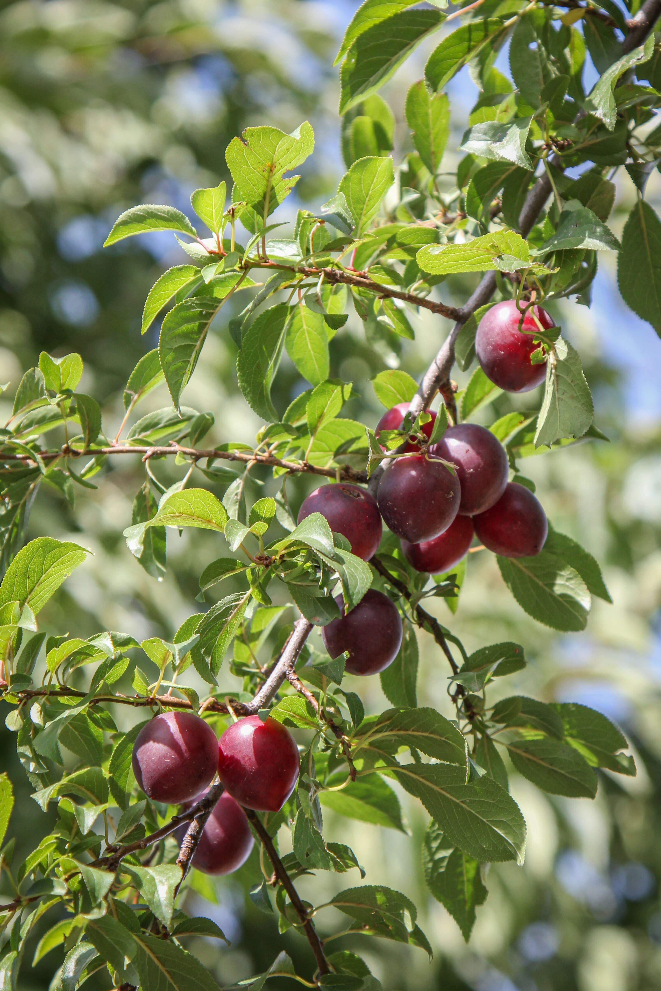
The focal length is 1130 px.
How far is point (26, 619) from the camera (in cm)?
46.3
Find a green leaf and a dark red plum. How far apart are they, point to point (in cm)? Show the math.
Green leaf: at (468, 810), depth ≈ 46.9 cm
Dark red plum: at (259, 763), depth ≈ 46.4 cm
Difference in the image plane ≈ 8.9 cm
Depth difference = 46.9 − 46.4 = 0.5 cm
Distance = √(difference in the image plane² + depth difference²) = √(8.9² + 0.5²) = 8.9 cm
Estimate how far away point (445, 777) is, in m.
0.469
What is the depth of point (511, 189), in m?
0.515
